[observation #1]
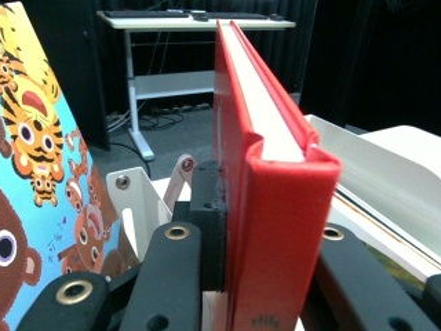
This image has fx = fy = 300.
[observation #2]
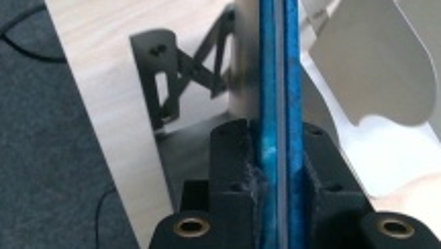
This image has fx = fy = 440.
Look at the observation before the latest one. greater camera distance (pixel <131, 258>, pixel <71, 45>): pixel <71, 45>
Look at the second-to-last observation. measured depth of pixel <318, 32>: 1.51 m
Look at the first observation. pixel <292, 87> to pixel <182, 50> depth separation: 0.72 m
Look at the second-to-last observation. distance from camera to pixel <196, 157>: 1.84 m
